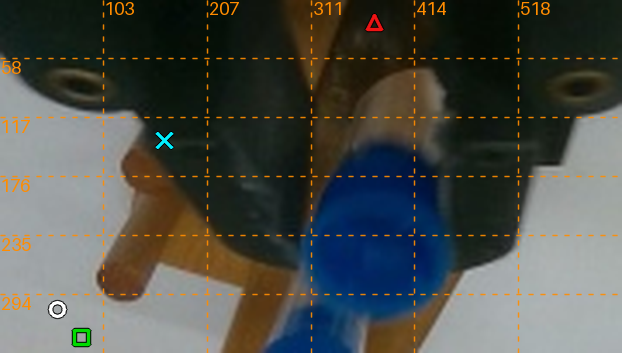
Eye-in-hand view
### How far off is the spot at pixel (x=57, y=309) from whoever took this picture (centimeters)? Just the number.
26.6

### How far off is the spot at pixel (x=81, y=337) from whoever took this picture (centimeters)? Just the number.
27.2

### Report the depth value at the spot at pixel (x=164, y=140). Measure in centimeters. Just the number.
7.5

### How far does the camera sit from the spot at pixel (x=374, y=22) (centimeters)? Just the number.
9.7

